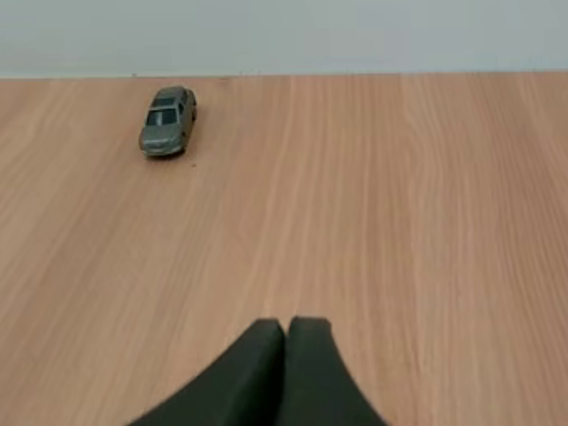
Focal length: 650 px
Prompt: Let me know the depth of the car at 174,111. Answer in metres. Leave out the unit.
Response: 0.408

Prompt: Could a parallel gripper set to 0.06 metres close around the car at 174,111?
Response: Yes.

